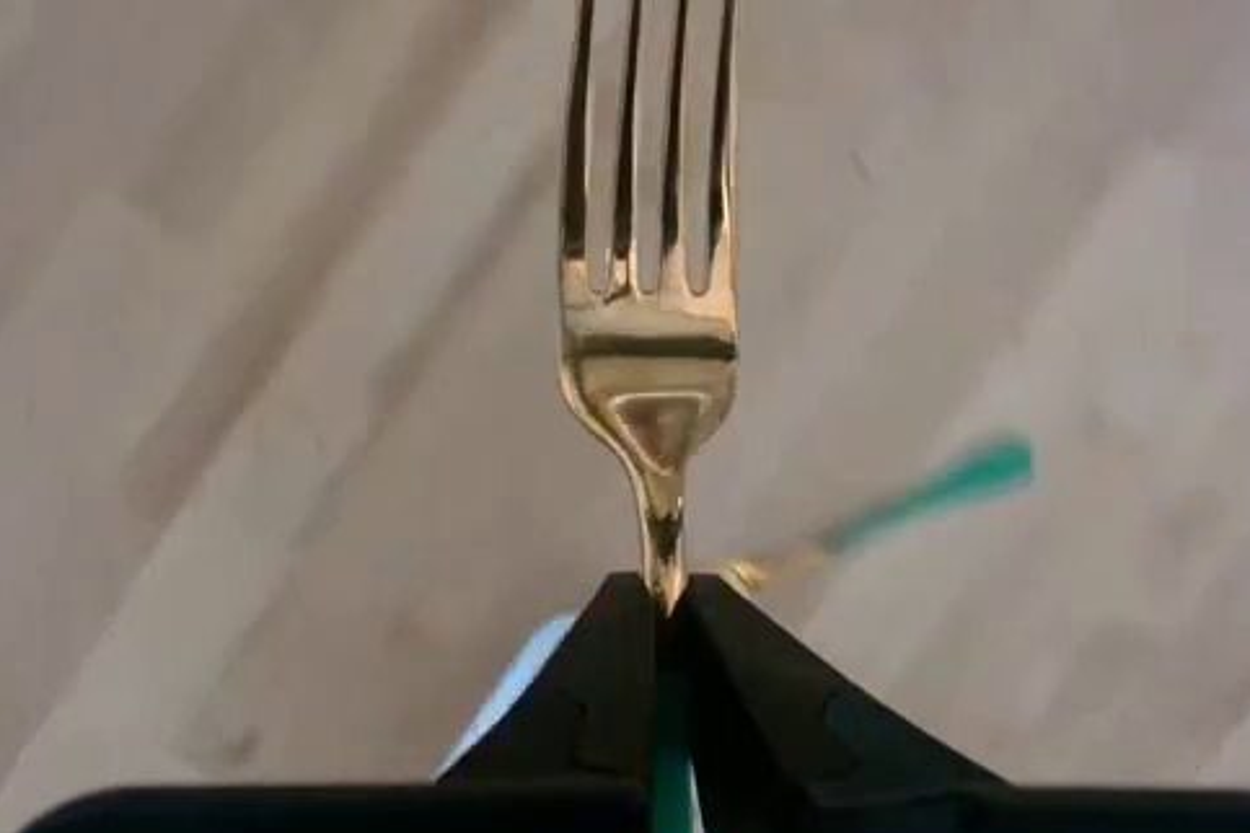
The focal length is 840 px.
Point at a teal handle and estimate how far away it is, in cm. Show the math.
Position in the image: (992, 474)
Edges: (823, 534), (1031, 456)
Apparent size = sqrt((1031 - 823)**2 + (534 - 456)**2) = 222 px
Real size ~ 9.3 cm
Depth = focal length * real size / apparent size = 840 * 9.3 / 222 = 35.2 cm
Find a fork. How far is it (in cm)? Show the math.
Position in the image: (645, 373)
Edges: (562, 310), (736, 310)
Apparent size = 736 - 562 = 174 px
Real size ~ 2.3 cm
Depth = focal length * real size / apparent size = 840 * 2.3 / 174 = 11.1 cm
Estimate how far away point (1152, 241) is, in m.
0.338
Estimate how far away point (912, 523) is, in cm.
34.4
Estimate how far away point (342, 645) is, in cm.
33.6
